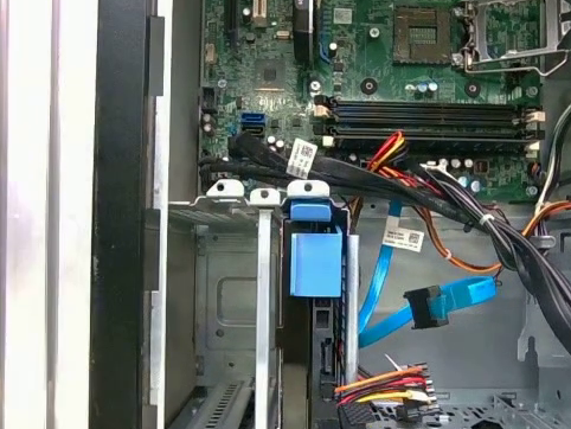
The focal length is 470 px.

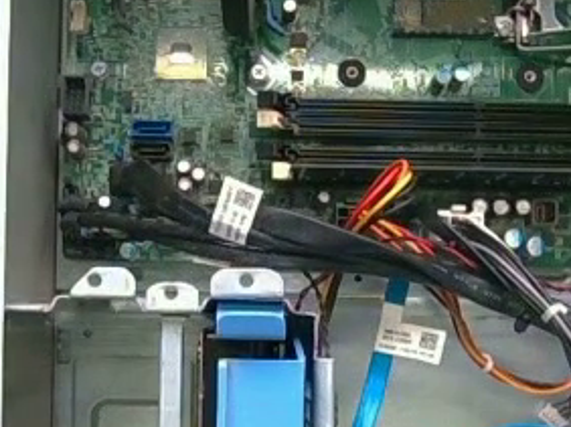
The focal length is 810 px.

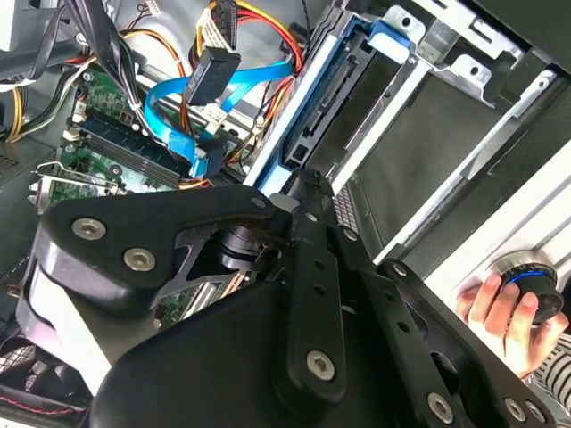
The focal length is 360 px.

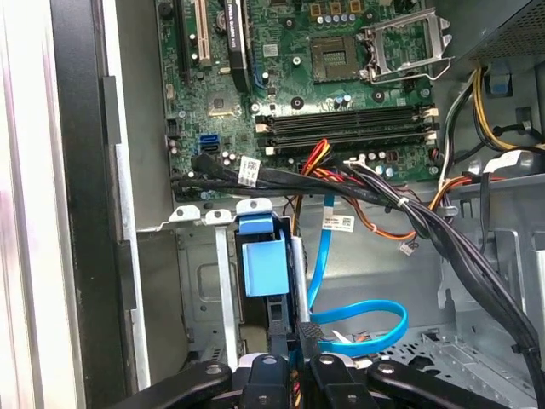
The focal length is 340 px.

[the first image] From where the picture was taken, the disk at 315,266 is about 19 cm away.
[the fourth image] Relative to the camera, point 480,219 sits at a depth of 24 cm.
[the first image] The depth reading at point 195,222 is 32 cm.
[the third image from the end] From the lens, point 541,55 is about 35 cm away.
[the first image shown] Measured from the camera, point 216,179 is 33 cm away.
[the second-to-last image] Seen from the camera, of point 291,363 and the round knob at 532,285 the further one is the round knob at 532,285.
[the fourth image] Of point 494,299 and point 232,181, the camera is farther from point 232,181.
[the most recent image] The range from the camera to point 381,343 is 16 cm.
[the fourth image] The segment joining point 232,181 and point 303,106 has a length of 11 cm.
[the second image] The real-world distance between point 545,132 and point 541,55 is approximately 3 cm.
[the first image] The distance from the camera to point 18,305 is 36 cm.
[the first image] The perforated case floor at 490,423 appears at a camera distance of 29 cm.
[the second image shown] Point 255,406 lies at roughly 19 cm from the camera.
